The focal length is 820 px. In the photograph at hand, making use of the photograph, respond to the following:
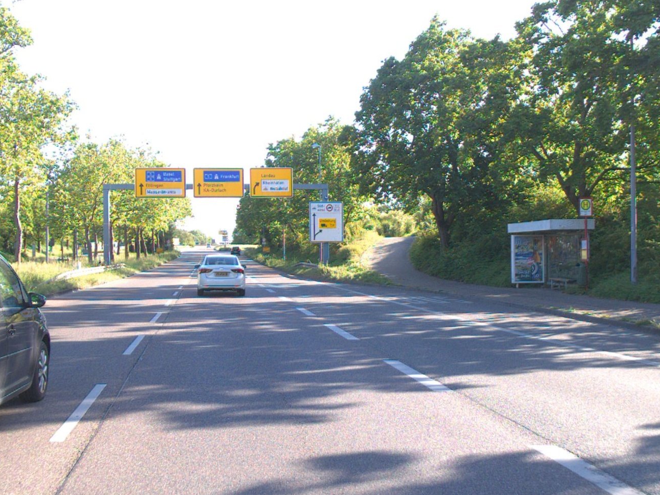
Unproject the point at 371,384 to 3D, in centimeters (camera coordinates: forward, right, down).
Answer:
(962, 49, 153)

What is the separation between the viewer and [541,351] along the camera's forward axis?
1305 centimetres

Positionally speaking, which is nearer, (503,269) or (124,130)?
(503,269)

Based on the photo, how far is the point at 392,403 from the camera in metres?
8.37

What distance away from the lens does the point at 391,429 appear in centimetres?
712

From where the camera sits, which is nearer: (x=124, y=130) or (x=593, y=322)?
(x=593, y=322)

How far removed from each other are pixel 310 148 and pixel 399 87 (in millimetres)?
27691

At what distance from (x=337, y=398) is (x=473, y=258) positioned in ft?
102

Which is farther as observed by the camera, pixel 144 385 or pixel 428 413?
pixel 144 385

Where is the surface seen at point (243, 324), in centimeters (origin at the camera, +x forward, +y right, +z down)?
(1735, -184, 156)

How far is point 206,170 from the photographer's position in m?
57.0

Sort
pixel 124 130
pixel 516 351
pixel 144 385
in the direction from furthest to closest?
pixel 124 130 → pixel 516 351 → pixel 144 385

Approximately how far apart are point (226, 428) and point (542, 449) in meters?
2.62

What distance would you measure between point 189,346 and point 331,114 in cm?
5128

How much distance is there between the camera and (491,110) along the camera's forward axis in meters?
29.8

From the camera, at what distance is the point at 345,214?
66.2m

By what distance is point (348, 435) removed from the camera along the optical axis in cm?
688

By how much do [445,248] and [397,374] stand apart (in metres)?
32.9

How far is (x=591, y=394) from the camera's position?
29.8 feet

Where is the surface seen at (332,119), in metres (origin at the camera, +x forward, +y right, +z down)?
(63.90, 0.15, -9.48)

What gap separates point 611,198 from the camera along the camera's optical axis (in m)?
33.9

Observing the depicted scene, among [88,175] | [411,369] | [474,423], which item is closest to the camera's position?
[474,423]

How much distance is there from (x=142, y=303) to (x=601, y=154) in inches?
754
